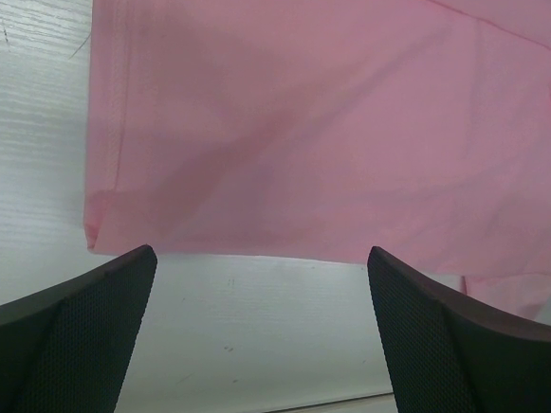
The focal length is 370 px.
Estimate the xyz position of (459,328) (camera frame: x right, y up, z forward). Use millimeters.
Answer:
(37, -25, 75)

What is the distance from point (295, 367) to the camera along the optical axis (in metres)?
0.358

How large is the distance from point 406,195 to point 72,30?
27.1 cm

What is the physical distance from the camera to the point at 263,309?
1.038ft

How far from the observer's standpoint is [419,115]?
0.983ft

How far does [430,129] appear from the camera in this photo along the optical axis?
1.013ft

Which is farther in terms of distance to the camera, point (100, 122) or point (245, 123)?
point (245, 123)

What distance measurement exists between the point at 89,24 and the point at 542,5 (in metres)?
0.340

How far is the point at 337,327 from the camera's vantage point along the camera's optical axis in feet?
1.179

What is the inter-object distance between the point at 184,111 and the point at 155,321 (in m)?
0.159

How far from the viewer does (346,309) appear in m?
0.355

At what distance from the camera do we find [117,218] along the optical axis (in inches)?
9.37

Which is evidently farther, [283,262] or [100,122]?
[283,262]

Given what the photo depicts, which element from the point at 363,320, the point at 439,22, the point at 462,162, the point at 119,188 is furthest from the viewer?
the point at 363,320

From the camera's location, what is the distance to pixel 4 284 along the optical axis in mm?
230

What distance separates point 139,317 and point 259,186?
0.157 metres

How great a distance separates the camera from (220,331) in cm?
30.8

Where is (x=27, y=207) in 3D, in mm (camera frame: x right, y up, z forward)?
(-148, -1, 219)

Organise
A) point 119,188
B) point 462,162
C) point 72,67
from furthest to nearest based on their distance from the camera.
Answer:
point 462,162 → point 119,188 → point 72,67

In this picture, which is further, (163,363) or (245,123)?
(163,363)

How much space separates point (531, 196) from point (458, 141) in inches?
5.65

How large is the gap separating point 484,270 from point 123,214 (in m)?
0.380

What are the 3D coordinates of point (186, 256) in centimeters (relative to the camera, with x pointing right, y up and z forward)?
(-6.5, -3.6, 27.1)
